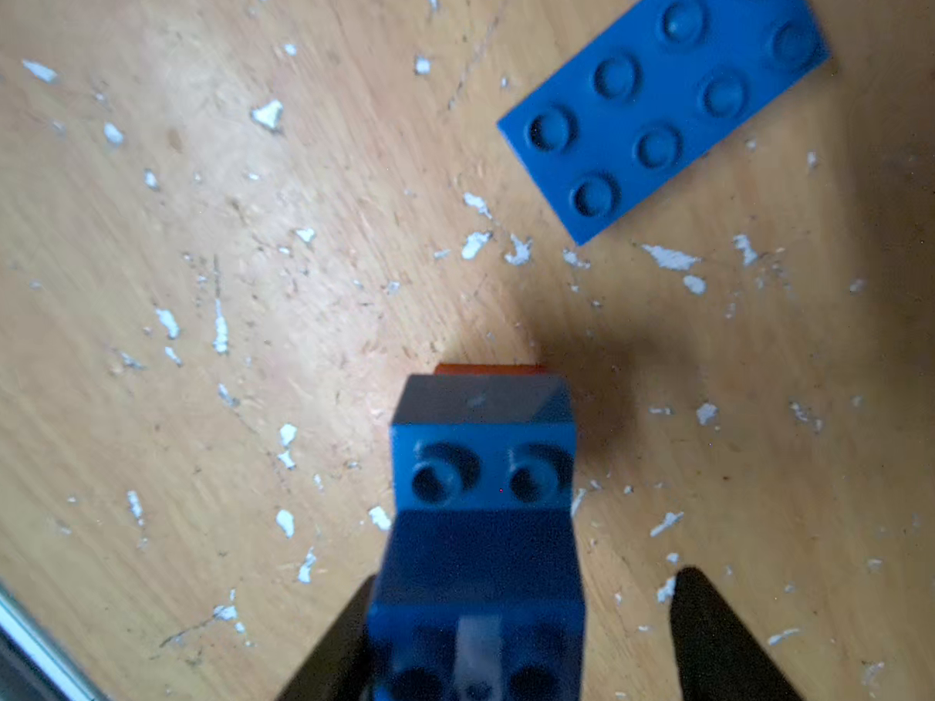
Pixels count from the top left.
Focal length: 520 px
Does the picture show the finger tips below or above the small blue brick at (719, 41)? Below.
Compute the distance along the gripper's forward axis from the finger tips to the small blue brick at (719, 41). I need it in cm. 5.3 centimetres.
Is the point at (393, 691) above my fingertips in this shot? No.
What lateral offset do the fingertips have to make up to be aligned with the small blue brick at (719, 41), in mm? Right by 39 millimetres.
